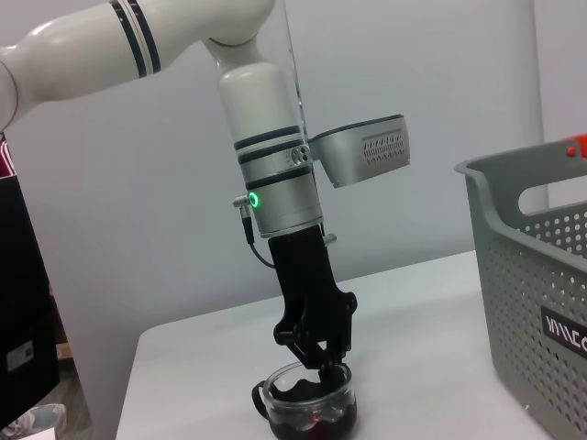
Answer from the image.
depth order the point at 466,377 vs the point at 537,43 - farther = point at 537,43
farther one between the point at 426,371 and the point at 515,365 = point at 426,371
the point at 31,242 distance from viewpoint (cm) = 83.0
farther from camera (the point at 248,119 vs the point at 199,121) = point at 199,121
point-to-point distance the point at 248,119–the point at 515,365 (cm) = 28.9
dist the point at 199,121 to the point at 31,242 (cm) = 31.4
